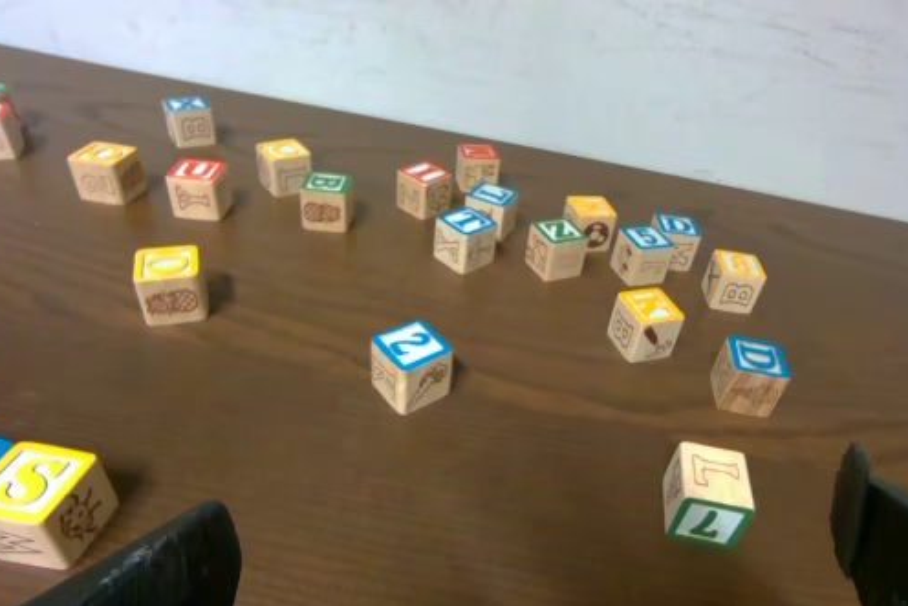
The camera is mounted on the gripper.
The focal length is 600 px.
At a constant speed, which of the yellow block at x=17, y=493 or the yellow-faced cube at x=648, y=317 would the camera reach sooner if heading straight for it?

the yellow block

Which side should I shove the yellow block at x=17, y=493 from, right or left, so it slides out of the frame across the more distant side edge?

left

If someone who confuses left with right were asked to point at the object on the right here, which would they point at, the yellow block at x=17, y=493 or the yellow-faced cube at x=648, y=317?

the yellow block

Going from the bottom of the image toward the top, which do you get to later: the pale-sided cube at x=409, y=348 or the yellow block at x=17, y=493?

the pale-sided cube

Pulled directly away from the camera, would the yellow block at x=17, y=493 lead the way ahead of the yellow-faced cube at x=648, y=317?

no

